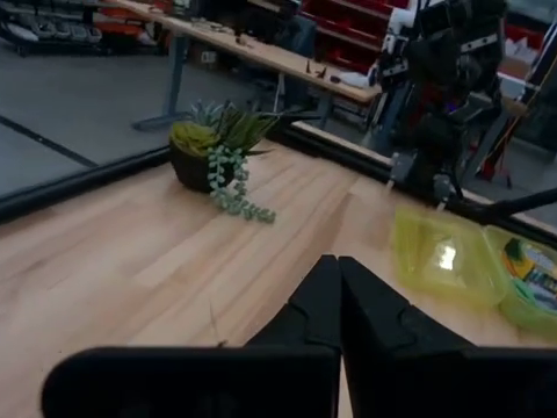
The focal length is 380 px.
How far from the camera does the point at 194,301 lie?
350 mm

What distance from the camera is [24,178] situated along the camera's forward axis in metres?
2.110

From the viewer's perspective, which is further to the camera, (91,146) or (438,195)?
(91,146)

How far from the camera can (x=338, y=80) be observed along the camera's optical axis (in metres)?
2.255

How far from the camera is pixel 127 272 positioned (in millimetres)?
359

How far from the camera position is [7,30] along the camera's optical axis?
371.4 cm

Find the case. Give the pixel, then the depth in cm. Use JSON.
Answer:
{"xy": [478, 266], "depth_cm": 54.4}

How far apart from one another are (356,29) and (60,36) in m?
3.073

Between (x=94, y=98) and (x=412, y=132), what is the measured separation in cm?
332.7

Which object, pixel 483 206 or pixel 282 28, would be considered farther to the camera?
pixel 282 28

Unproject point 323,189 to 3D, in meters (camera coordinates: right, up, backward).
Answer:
(0.078, 0.033, -0.649)

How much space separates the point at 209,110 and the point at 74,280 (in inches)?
11.47

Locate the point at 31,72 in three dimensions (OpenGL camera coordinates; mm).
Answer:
(-2189, 1215, -3498)

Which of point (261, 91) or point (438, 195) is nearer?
point (438, 195)

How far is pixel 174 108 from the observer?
336.5cm

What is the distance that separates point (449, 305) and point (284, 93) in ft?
10.339

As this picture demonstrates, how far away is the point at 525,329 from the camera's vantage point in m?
0.446

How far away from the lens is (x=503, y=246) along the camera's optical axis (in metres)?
0.619
